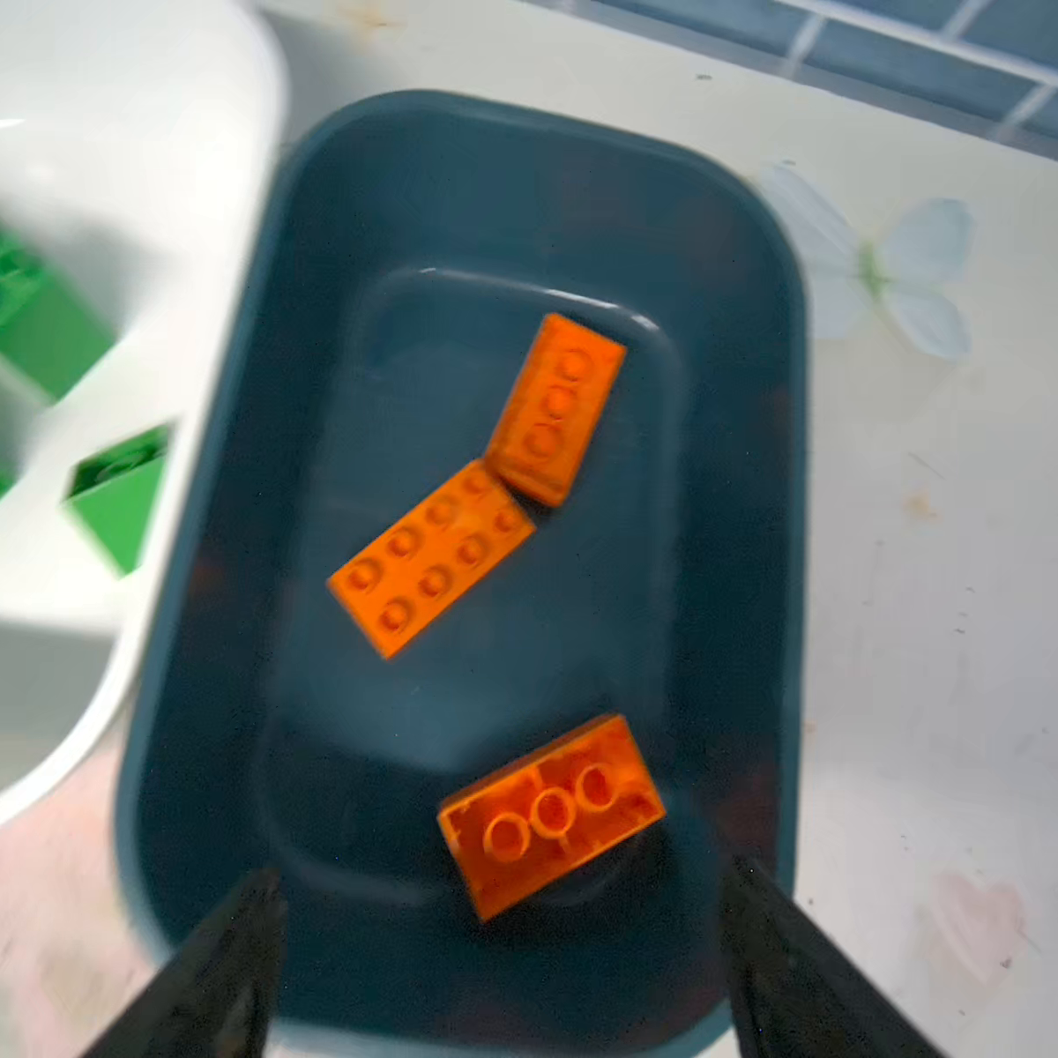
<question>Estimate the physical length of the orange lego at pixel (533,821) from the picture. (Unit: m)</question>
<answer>0.064 meters</answer>
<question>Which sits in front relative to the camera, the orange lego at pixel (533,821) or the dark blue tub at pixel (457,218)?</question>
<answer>the orange lego</answer>
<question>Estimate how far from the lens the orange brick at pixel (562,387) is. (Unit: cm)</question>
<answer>22.6 centimeters</answer>
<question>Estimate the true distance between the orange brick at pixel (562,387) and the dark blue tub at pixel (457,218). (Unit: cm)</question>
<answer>6.9 centimeters</answer>
